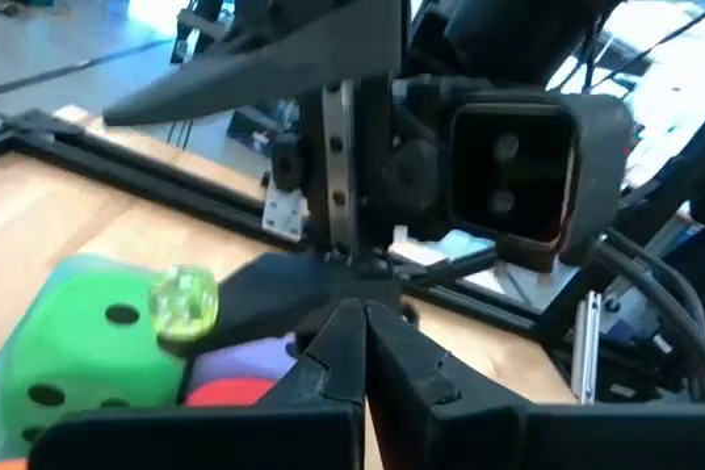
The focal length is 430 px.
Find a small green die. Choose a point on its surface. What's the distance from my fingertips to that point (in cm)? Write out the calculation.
Where the fingertips would meet: pixel (361, 315), depth ≈ 11.0 cm
Small green die: pixel (184, 301), depth ≈ 10.5 cm
Ahead = object depth - fingertip depth = 10.5 - 11.0 = -0.5 cm
Right of the fingertips ≈ -4.4 cm
Down from the fingertips ≈ -0.4 cm
Distance = √(ahead² + right² + down²) = √((-0.5)² + (-4.4)² + (-0.4)²) = 4.4 cm
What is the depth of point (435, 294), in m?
0.573
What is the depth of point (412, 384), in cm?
6.6
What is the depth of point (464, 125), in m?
0.143
